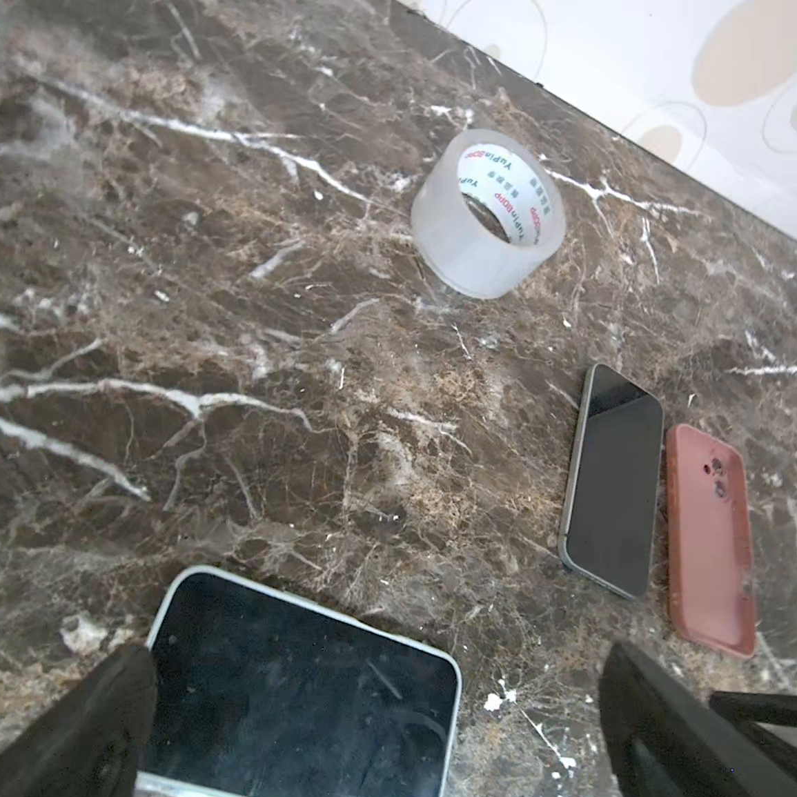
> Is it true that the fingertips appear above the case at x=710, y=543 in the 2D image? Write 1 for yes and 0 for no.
0.
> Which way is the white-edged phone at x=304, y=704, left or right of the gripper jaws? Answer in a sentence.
In this image, the white-edged phone at x=304, y=704 sits on the gripper's left.
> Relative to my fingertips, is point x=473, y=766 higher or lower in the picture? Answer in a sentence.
Point x=473, y=766 is lower in the picture.
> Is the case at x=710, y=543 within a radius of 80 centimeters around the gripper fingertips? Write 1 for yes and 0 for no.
1
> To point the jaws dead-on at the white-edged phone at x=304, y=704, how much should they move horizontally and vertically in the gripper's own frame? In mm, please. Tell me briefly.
Go 29 millimeters to the left and 115 millimeters down.
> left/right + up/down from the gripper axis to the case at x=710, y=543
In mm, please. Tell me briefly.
You'd move 259 millimeters to the right and 154 millimeters down.
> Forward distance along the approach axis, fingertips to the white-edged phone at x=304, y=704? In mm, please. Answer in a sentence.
Only counting the approach direction, the white-edged phone at x=304, y=704 is forward of the fingertip plane by 69 millimeters.
